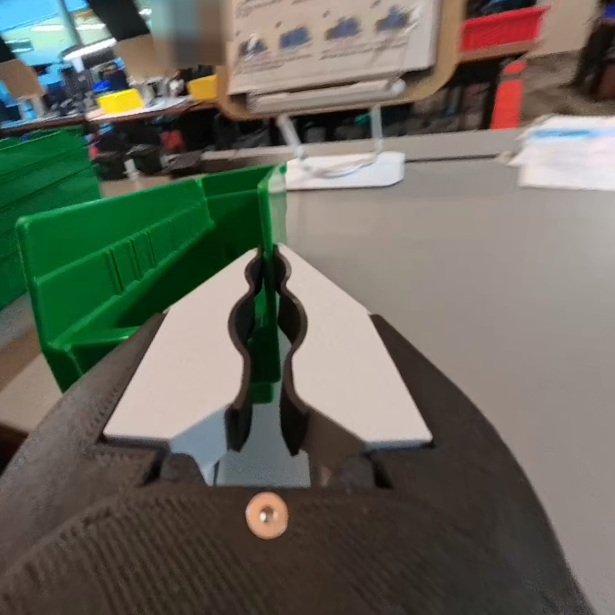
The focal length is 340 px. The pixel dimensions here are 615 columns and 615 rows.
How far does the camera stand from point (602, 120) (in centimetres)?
65.3

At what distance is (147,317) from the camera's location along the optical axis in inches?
7.67

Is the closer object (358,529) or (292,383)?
(358,529)

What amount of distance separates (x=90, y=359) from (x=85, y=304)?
35 millimetres

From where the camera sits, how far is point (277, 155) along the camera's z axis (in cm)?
74.8

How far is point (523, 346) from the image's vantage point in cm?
27.3

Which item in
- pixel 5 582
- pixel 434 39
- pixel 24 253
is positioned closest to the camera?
pixel 5 582

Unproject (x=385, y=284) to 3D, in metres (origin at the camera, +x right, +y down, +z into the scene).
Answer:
(0.073, -0.025, 0.344)

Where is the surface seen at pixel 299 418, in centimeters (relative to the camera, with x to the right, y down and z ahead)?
(-0.2, 2.3, 7.4)

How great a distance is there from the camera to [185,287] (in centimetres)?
24.7

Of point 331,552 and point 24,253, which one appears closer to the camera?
point 331,552

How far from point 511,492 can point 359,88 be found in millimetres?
492

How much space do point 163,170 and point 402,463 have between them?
86.8 centimetres

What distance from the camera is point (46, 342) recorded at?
130mm

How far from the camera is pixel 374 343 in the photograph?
0.291 ft

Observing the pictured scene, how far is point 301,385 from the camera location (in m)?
0.076

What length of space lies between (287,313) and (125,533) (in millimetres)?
67

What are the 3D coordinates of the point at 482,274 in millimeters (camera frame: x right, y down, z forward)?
(160, -34, 343)

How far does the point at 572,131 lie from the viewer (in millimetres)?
623

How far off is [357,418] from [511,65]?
3553 millimetres

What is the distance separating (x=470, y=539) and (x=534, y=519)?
0.56 inches

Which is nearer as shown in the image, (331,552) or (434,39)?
(331,552)

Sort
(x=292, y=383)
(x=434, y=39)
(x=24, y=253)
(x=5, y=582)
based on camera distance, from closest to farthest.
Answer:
(x=5, y=582) → (x=292, y=383) → (x=24, y=253) → (x=434, y=39)
